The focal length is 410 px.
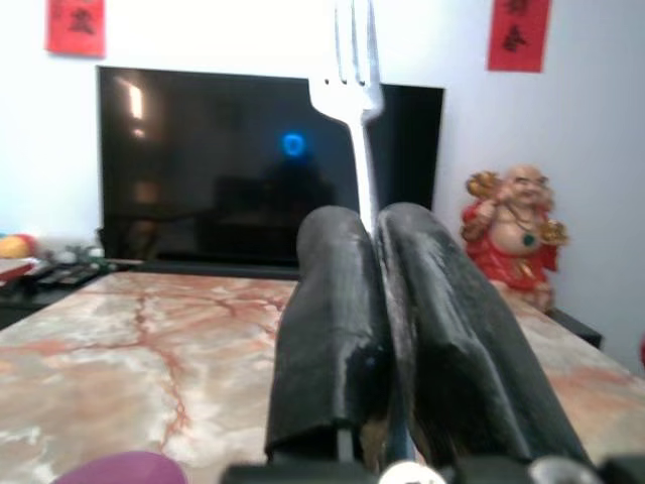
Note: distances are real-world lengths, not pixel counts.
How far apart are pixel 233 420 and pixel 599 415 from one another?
0.405 metres

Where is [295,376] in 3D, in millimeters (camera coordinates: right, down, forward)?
(-4, 23, 69)

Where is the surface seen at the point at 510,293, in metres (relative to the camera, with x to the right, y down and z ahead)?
(0.583, 0.165, 1.223)

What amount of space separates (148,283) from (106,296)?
102mm

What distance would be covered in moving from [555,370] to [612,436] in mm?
140

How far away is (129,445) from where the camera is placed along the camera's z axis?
1.177 feet

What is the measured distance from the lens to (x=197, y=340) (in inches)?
22.68

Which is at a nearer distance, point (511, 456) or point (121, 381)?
point (511, 456)

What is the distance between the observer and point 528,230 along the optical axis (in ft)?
4.050

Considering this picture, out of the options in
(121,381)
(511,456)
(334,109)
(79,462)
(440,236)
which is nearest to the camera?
(511,456)

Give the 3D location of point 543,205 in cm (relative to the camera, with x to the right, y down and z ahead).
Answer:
(72.1, -11.3, 128.4)

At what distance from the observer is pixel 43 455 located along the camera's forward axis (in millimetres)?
343

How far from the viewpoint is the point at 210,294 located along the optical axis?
0.777m

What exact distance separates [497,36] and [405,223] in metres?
1.553

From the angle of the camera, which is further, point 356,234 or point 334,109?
point 334,109

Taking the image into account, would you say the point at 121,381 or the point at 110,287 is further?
the point at 110,287

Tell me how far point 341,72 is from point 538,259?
53.21 inches

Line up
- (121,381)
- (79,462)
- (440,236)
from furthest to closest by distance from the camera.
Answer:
(121,381)
(79,462)
(440,236)

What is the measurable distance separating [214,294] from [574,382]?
60.4cm

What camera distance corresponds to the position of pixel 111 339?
1.860ft

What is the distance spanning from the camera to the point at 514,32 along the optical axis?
134.5cm

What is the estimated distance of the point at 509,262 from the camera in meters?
1.253

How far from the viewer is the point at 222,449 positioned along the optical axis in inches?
14.12
